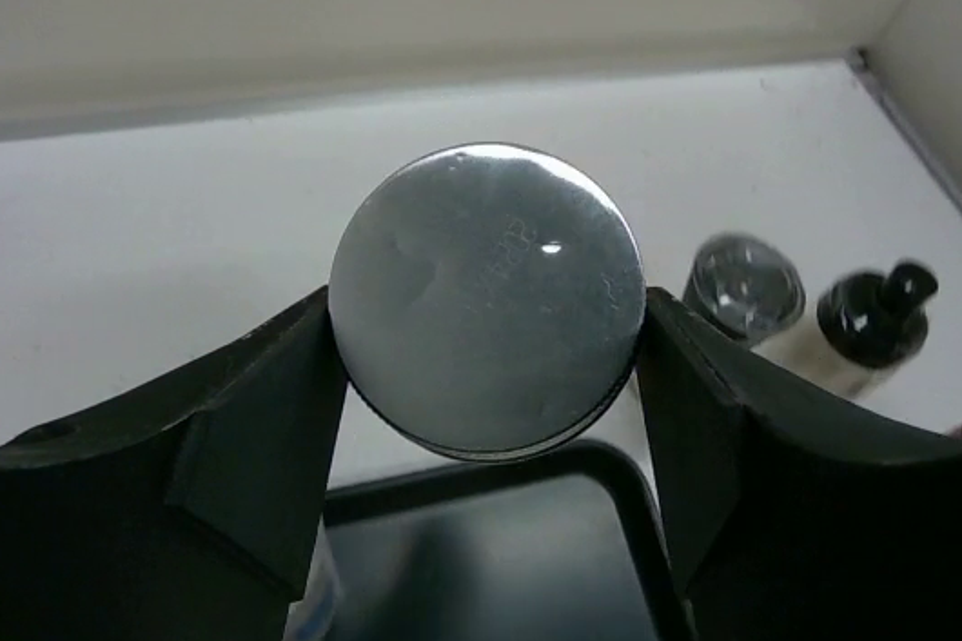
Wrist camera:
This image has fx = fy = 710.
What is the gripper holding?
A round, silver-topped object
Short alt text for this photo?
Gripper holding a round silver-topped object above a white surface
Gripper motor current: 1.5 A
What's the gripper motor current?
The gripper motor current is 1.5 A.
How wide does the silver-lidded jar @ x=487, y=287 measure in metres? Number only.
0.06
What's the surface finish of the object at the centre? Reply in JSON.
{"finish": "shiny, with faint scratches"}
